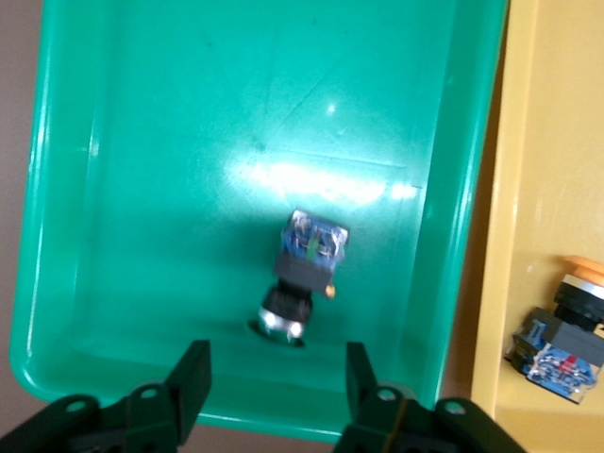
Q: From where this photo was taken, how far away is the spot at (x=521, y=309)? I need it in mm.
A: 230
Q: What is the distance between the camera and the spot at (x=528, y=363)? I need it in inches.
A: 8.4
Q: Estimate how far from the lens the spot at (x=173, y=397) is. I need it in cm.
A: 11.8
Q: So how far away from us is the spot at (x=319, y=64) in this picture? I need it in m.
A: 0.223
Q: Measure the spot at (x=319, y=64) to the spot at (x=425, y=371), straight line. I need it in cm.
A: 19.5
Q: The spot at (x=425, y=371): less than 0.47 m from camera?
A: yes
